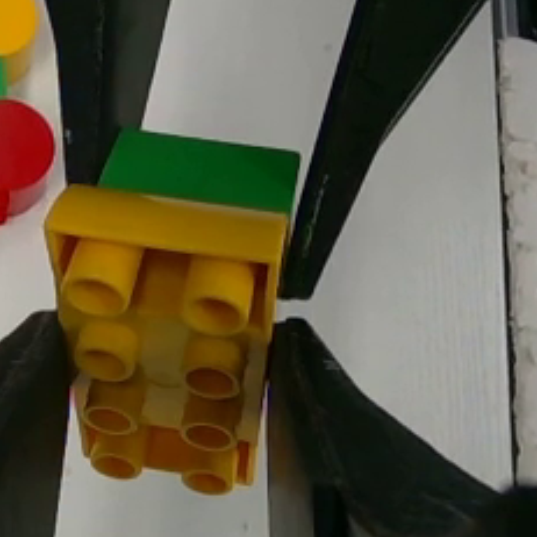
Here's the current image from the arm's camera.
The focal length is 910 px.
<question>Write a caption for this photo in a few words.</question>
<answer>Toy bricks between black gripper fingers</answer>
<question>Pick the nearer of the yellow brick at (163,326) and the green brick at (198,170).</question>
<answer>The yellow brick.</answer>
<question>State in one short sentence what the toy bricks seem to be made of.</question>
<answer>They seem to be made of plastic.</answer>
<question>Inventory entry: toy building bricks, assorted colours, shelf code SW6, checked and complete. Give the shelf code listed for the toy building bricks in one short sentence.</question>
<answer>The shelf code for the toy building bricks is SW6.</answer>
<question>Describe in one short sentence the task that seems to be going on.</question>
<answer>A gripper seems to be handling toy building bricks, perhaps to stack or separate them.</answer>
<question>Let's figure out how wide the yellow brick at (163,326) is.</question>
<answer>29 millimeters.</answer>
